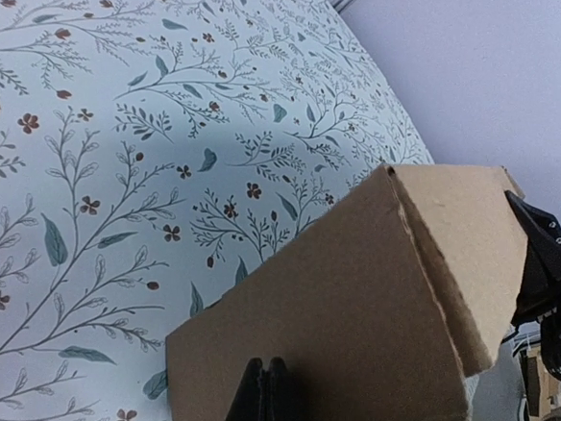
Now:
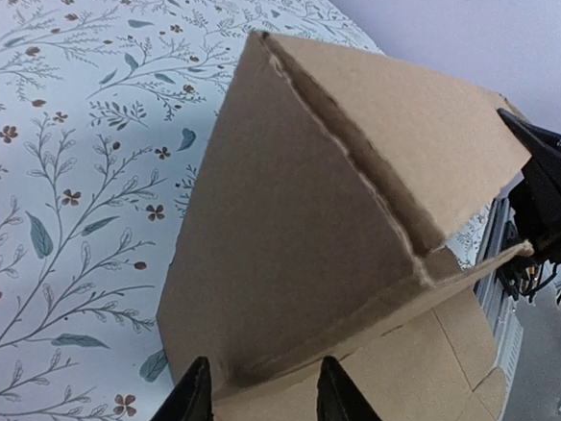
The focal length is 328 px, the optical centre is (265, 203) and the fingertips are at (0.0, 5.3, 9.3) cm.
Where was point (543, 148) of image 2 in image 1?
[538, 232]
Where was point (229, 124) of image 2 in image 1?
[332, 235]
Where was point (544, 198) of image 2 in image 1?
[530, 273]
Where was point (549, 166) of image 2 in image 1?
[541, 249]
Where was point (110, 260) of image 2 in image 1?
[124, 277]
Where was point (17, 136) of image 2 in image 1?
[38, 128]
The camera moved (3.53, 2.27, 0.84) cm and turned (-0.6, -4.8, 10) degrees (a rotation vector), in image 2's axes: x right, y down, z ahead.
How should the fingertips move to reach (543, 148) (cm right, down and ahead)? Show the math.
In image 1: (538, 232)
Lens distortion: too large to triangulate
Depth by eye ≈ 15.0 cm
Right of the camera ≈ 17.2 cm
Down from the camera ≈ -3.4 cm
From the fingertips = (right, down, depth) - fingertips = (17.2, -3.4, 15.0) - (0.0, 5.3, 9.3) = (17.2, -8.7, 5.7) cm
Between the fingers? no
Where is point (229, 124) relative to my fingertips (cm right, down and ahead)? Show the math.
In image 1: (332, 235)
Lens distortion: small
Corrected for the turn = (332, 235) rotated by (0.6, 4.8, -10) degrees = (365, 217)
Parallax in x = 365 - 229 = 136 px
Pixels from centre = 365 - 265 = 100 px
Depth = (focal length * move right - pixels from centre * move ahead) / parallax = (328 * 3.53 - 100 * 0.84) / 136 = (1157.84 - 84) / 136 = 1073.84 / 136 = 7.9 cm
Right of the camera = (x - centre x) * depth / focal length = (229 - 265) * 7.9 / 328 = -0.9 cm
Down from the camera = (y - centre y) * depth / focal length = (124 - 203) * 7.9 / 328 = -1.9 cm
From the fingertips = (right, down, depth) - fingertips = (-0.9, -1.9, 7.9) - (0.0, 5.3, 9.3) = (-0.9, -7.2, -1.4) cm
Between the fingers? no
